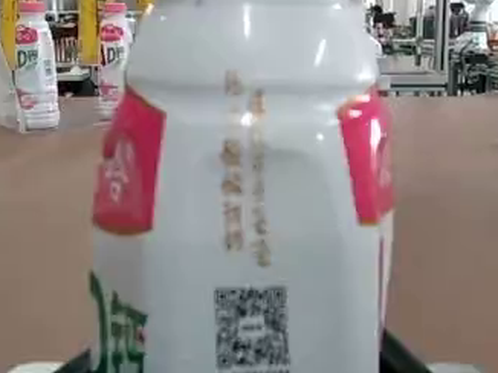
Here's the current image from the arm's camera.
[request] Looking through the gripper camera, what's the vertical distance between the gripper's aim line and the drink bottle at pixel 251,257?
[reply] 4 cm up
